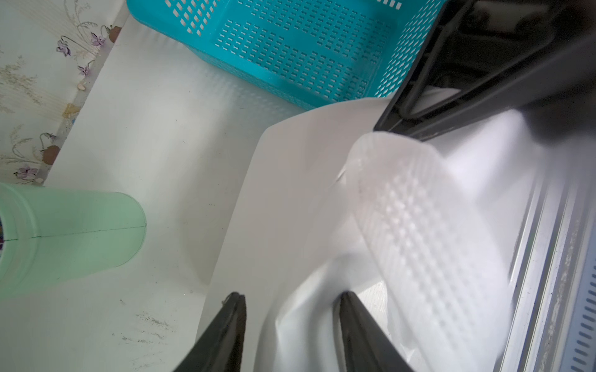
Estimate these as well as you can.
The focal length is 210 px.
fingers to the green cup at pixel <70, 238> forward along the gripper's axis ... 103 millimetres
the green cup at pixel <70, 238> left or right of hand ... left
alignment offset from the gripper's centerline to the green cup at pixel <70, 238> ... left 225 millimetres and down 53 millimetres
